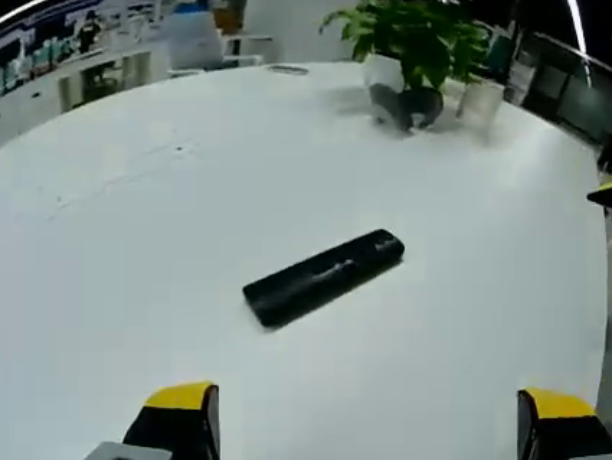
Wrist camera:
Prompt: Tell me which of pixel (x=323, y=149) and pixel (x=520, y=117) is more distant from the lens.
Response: pixel (x=520, y=117)

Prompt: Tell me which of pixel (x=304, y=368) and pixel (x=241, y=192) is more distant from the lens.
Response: pixel (x=241, y=192)

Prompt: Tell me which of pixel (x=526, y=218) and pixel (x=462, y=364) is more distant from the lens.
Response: pixel (x=526, y=218)

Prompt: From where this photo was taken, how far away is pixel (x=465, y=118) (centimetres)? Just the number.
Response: 64

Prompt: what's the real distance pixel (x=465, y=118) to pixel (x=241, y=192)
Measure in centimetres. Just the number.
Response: 59

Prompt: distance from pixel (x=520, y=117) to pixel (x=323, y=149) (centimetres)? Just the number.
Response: 100

